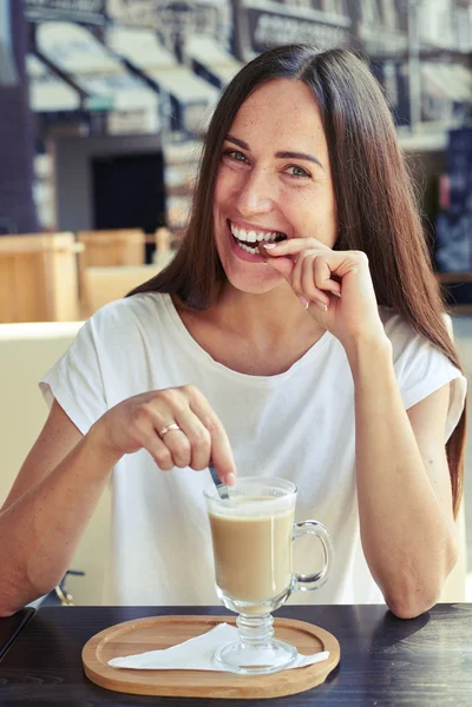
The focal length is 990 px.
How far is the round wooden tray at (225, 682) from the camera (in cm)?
104.4
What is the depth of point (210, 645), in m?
1.063
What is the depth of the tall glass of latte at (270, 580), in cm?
106.6
